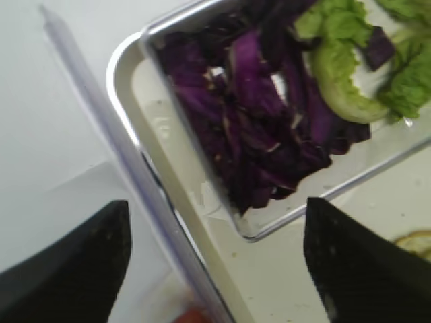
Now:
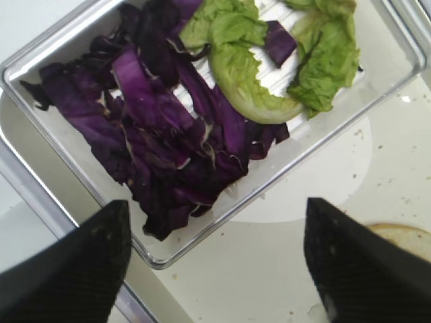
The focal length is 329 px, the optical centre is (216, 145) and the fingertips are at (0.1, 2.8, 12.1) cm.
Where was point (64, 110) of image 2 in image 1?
[177, 78]
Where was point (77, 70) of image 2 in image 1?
[188, 43]
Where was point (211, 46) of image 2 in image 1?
[322, 40]
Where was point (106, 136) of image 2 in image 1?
[208, 109]
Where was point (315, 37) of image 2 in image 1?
[414, 48]
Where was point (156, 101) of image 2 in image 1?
[258, 84]
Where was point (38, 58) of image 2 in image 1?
[170, 21]
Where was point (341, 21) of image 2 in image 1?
out of view
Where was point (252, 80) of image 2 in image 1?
[346, 78]
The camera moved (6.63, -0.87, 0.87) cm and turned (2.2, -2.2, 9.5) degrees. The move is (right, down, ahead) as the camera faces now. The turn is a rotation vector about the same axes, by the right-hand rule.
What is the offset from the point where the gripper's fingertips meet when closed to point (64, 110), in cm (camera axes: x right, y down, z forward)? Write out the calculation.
In image 1: (177, 78)
Lens distortion: small
With the camera's turn undone = (177, 78) rotated by (-2.2, 2.2, -9.5) degrees = (181, 97)
Parallax in x = 181 - 64 = 117 px
Pixels from centre = 181 - 216 = -35 px
Depth = (focal length * move right - pixels from centre * move ahead) / parallax = (329 * 6.63 - (-35) * 0.87) / 117 = (2181.27 - (-30.45)) / 117 = 2211.72 / 117 = 18.9 cm
Right of the camera = (x - centre x) * depth / focal length = (64 - 216) * 18.9 / 329 = -8.7 cm
Down from the camera = (y - centre y) * depth / focal length = (110 - 145) * 18.9 / 329 = -2.0 cm
From the fingertips = (right, down, depth) - fingertips = (-8.7, -2.0, 18.9) - (0.1, 2.8, 12.1) = (-8.8, -4.8, 6.8) cm
Is that point where the fingertips would close? no
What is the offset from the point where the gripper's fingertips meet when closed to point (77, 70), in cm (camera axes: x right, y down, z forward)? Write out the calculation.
In image 1: (188, 43)
Lens distortion: small
With the camera's turn undone = (188, 43) rotated by (-2.2, 2.2, -9.5) degrees = (186, 62)
Parallax in x = 186 - 77 = 109 px
Pixels from centre = 186 - 216 = -30 px
Depth = (focal length * move right - pixels from centre * move ahead) / parallax = (329 * 6.63 - (-30) * 0.87) / 109 = (2181.27 - (-26.1)) / 109 = 2207.37 / 109 = 20.3 cm
Right of the camera = (x - centre x) * depth / focal length = (77 - 216) * 20.3 / 329 = -8.6 cm
Down from the camera = (y - centre y) * depth / focal length = (70 - 145) * 20.3 / 329 = -4.6 cm
From the fingertips = (right, down, depth) - fingertips = (-8.6, -4.6, 20.3) - (0.1, 2.8, 12.1) = (-8.7, -7.4, 8.2) cm
Is that point where the fingertips would close? no
